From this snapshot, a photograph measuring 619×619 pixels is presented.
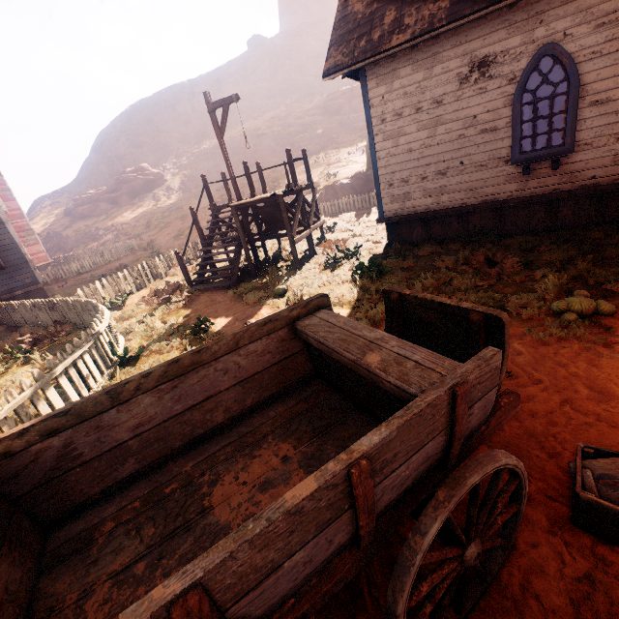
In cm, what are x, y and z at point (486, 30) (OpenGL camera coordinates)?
(390, 614, -681)

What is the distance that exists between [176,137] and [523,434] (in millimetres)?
72350

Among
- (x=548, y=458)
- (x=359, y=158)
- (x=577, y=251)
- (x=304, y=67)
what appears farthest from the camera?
(x=304, y=67)

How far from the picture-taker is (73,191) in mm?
57156

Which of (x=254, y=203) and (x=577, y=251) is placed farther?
(x=254, y=203)

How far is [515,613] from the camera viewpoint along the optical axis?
1.87 metres

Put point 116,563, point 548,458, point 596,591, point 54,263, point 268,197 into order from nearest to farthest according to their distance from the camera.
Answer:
1. point 116,563
2. point 596,591
3. point 548,458
4. point 268,197
5. point 54,263

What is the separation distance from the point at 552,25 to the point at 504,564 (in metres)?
9.41

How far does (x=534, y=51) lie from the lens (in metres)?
6.63

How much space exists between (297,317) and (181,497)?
155 centimetres

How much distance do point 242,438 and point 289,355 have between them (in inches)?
30.8

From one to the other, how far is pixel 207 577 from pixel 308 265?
9355 millimetres

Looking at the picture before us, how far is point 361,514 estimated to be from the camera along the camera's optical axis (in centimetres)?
126

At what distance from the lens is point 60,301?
31.2 feet

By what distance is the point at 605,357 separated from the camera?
11.8ft

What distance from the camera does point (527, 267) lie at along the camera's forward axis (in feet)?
20.5

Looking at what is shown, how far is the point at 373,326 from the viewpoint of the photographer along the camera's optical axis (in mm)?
5520

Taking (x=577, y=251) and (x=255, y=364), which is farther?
(x=577, y=251)

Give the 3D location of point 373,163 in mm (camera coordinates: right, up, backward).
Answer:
(1883, 4262, -9062)

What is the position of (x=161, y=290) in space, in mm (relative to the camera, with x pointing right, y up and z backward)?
(-4909, 624, -10234)

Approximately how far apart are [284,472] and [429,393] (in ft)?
3.72

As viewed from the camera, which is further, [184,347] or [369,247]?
[369,247]

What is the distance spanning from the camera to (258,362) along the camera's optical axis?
264 cm
